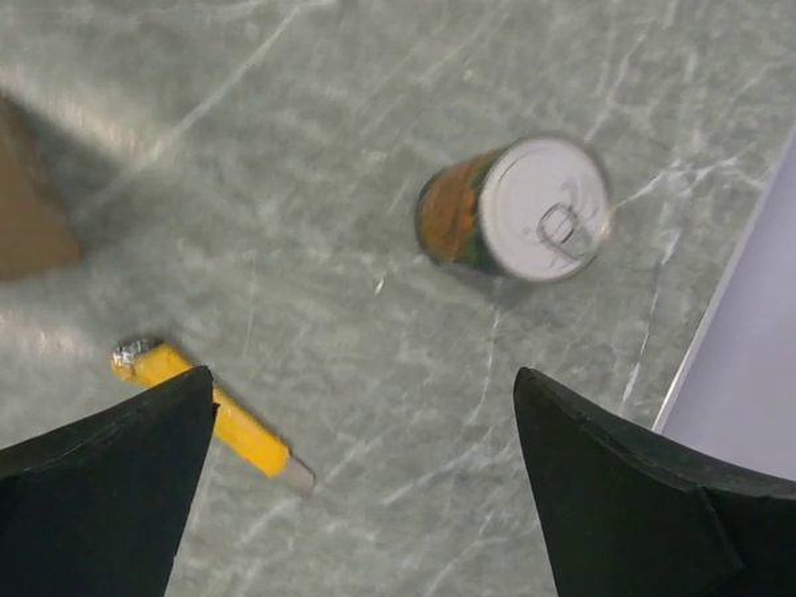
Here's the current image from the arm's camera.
Q: which one closer to gripper, the can seen at (523, 211) or the yellow utility knife seen at (149, 361)?
A: the can
